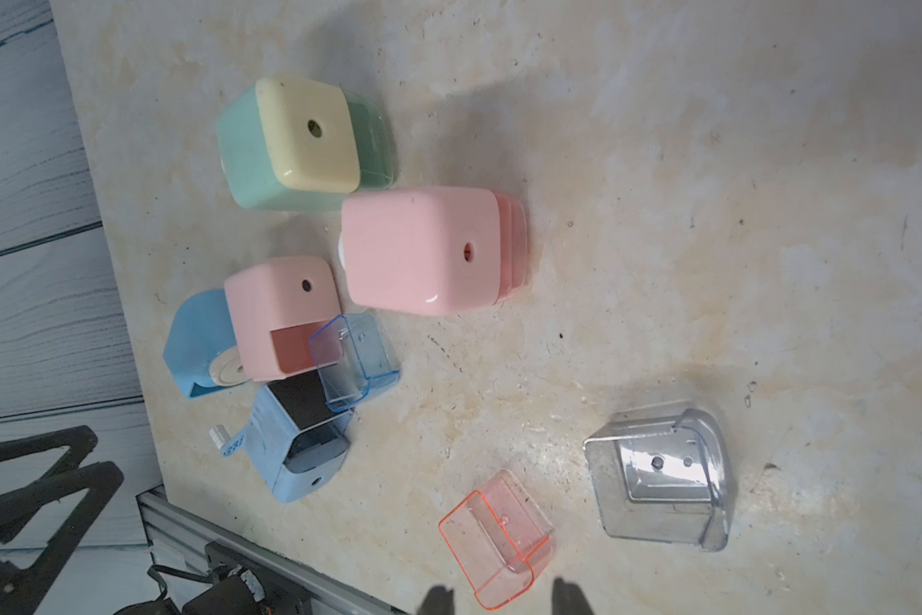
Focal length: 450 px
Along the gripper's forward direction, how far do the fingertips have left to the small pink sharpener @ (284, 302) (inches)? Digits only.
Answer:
8.7
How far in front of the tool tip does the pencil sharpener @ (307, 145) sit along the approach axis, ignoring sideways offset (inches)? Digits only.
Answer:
7.5
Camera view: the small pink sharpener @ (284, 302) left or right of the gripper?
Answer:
left
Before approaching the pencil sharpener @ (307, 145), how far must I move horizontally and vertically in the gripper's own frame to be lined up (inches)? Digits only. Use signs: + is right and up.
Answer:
-4.2, 2.6
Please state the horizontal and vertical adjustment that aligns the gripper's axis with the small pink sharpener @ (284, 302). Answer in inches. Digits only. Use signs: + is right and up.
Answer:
-6.1, -1.2
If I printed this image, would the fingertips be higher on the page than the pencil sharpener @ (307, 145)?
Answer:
no
